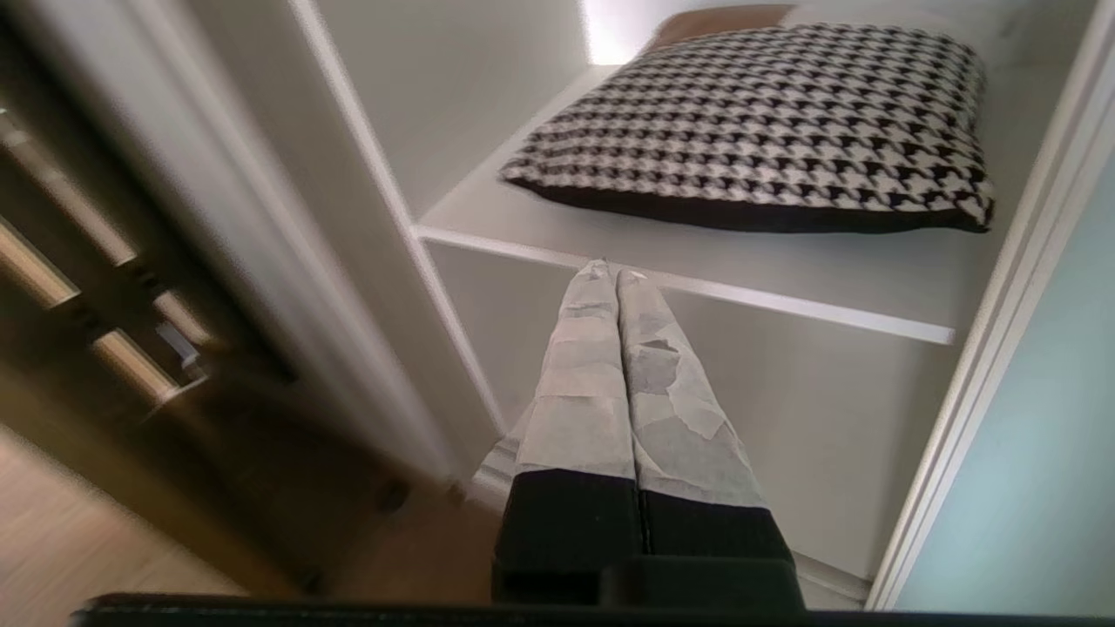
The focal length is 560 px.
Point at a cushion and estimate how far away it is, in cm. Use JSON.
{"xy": [766, 131], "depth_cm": 46.3}
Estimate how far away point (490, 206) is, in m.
0.682
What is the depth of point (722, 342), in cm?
104.1
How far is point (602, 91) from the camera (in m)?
0.573
